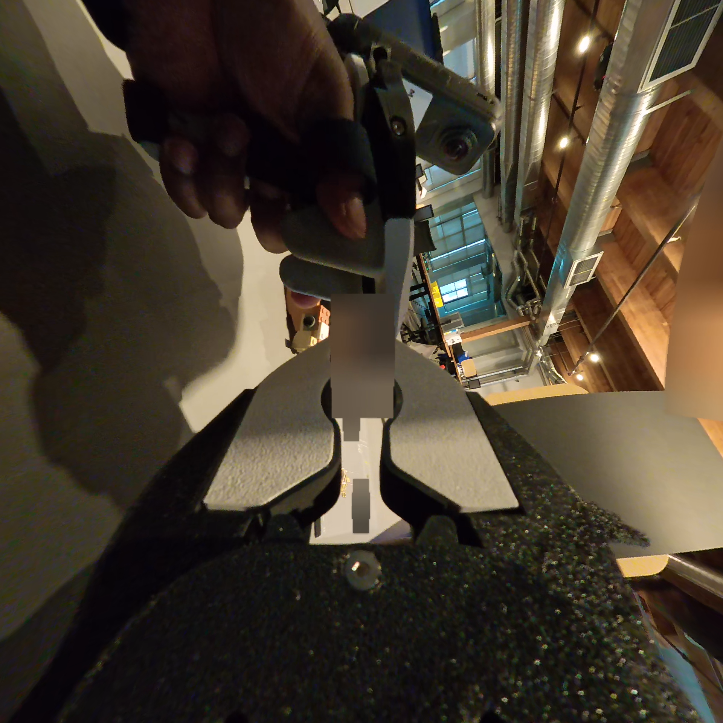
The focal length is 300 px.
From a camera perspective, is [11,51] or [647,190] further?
[647,190]

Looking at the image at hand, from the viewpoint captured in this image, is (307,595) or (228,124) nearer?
(307,595)

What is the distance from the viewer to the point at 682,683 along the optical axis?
4592mm

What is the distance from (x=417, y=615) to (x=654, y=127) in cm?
497.4

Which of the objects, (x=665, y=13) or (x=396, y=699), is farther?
(x=665, y=13)

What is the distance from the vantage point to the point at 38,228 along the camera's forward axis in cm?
12.1

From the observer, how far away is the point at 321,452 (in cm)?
7.4

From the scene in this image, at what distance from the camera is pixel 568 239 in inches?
154.20

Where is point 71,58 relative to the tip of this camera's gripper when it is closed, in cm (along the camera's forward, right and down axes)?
(1.0, -14.7, -14.4)

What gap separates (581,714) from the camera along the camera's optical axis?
37 mm

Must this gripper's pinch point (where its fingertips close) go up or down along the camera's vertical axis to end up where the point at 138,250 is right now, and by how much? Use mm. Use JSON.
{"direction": "up", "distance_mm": 49}

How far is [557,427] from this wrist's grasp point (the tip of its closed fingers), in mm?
628

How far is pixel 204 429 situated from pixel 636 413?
81.5cm

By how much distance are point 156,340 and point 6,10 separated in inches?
5.99

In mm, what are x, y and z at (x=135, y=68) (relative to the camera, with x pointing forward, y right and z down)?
(132, -98, -127)

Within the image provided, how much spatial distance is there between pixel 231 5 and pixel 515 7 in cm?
627.8

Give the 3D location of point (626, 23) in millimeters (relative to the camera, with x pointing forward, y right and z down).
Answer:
(2082, 1818, -2320)

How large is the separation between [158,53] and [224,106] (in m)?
0.027

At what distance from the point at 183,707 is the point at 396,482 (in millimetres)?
47

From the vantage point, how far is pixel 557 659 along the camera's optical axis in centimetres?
4.1

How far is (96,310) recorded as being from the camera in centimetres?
13.4

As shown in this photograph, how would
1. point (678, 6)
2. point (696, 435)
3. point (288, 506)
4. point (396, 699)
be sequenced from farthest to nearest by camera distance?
point (678, 6) > point (696, 435) > point (288, 506) > point (396, 699)

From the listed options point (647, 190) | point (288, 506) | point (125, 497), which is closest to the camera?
point (288, 506)

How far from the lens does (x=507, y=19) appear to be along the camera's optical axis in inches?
164.99

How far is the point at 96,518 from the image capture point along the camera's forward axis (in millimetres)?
114

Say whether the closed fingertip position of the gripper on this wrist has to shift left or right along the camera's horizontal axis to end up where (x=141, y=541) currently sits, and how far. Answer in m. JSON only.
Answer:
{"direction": "left", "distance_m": 0.041}

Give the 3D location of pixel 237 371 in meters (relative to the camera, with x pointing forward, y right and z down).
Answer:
(0.206, -0.084, 0.007)
